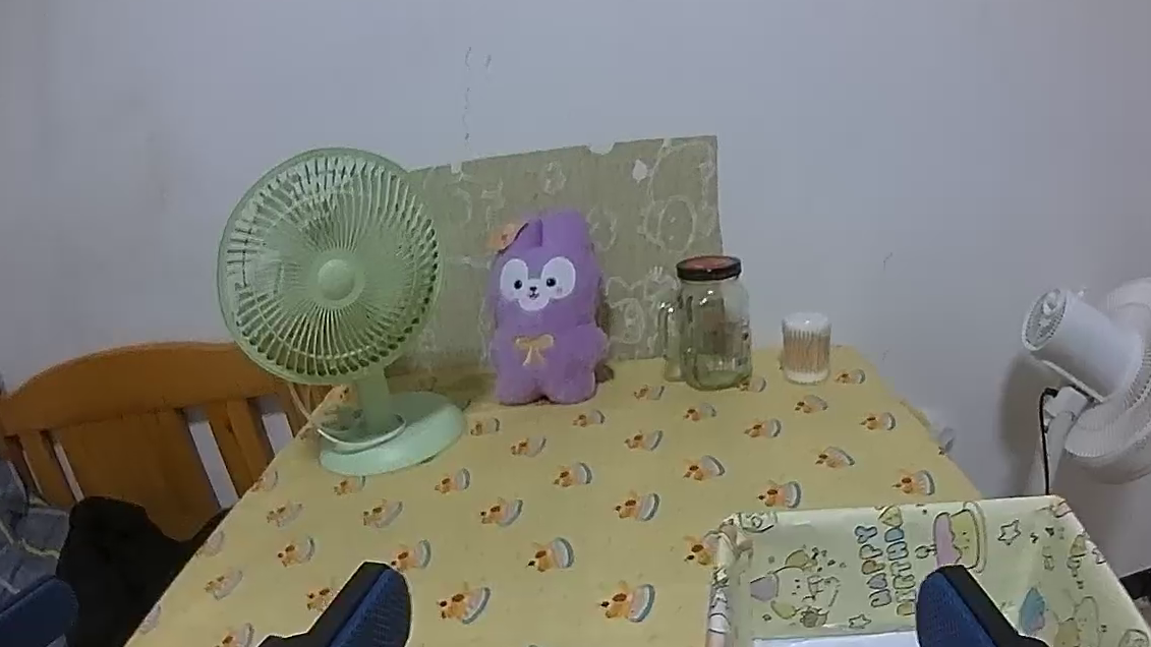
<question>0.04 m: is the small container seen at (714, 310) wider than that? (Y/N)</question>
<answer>Y</answer>
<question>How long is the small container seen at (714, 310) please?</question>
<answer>0.15 m</answer>
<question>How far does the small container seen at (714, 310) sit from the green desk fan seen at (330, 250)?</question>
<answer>0.40 m</answer>
